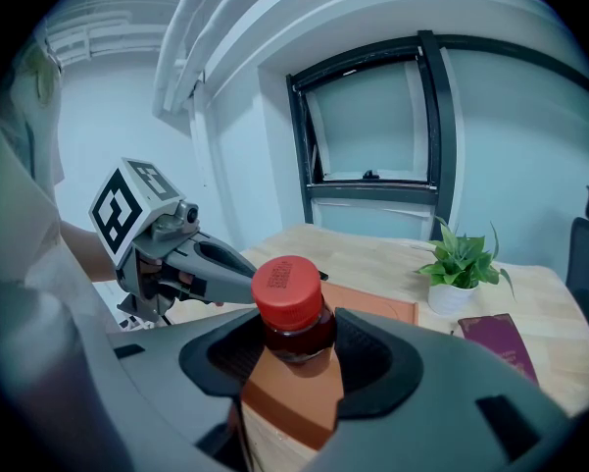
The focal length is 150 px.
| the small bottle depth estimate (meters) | 0.065 |
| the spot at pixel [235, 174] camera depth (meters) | 1.201 |
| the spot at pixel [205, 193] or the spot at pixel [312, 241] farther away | spot at pixel [205, 193] |
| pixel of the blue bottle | Blue bottle not visible. |
